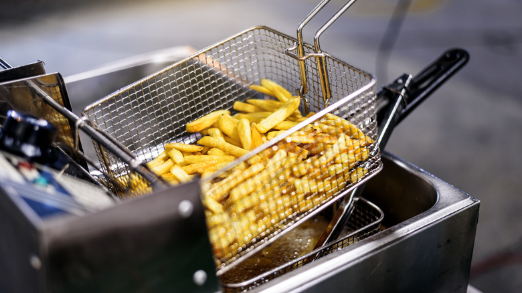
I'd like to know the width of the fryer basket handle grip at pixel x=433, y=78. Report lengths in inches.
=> 0.9 inches
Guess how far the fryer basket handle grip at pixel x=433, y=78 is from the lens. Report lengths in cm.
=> 66.7 centimeters
